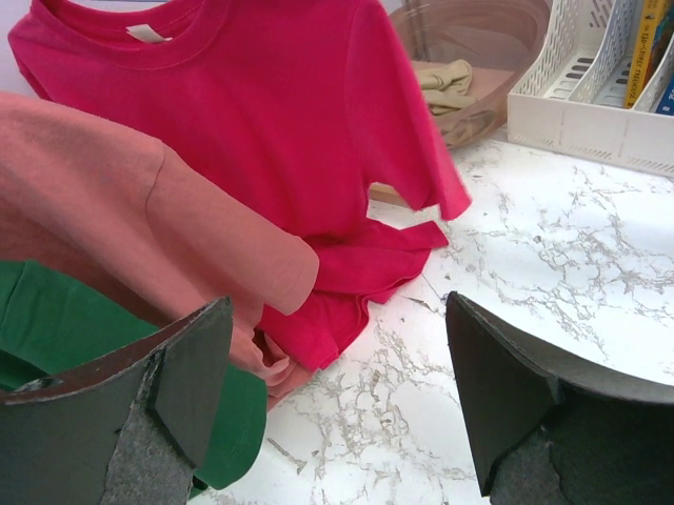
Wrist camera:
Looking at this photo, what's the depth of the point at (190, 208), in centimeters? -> About 27.6 cm
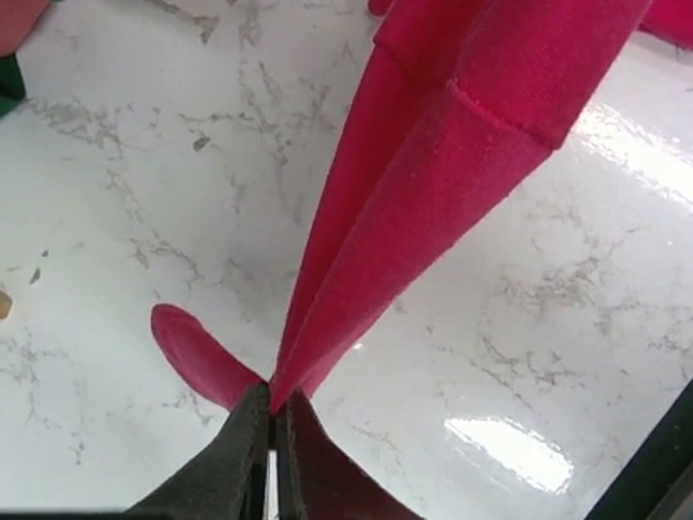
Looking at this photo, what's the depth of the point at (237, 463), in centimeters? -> About 9.2 cm
